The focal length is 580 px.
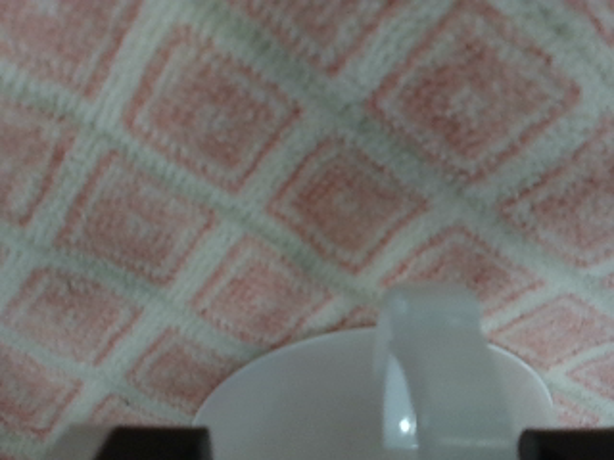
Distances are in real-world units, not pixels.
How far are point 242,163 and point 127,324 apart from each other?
0.037m

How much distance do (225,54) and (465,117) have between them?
0.029 metres

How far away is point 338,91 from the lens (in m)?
0.071

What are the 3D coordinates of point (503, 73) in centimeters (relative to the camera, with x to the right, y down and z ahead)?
(2.1, -1.8, 6.7)

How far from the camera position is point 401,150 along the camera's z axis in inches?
2.94

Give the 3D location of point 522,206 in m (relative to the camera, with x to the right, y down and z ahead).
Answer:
(0.027, -0.003, 0.077)

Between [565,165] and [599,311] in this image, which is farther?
[599,311]

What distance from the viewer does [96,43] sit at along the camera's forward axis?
0.231 feet

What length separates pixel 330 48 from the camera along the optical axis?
6.7 cm

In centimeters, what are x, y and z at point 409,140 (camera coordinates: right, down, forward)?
(1.2, -1.1, 7.4)

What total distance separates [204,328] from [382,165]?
0.137ft

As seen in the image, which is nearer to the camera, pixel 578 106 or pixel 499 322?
pixel 578 106

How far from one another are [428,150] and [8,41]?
5.2cm

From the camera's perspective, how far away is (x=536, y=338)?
100 mm

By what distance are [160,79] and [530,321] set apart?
0.067 meters

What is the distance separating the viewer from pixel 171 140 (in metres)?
0.077

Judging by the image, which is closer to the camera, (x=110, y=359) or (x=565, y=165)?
(x=565, y=165)

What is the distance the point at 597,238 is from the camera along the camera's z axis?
80 millimetres

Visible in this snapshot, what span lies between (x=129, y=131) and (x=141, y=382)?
1.94 inches

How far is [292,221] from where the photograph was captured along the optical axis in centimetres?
8.5

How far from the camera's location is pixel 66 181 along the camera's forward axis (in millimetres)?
81
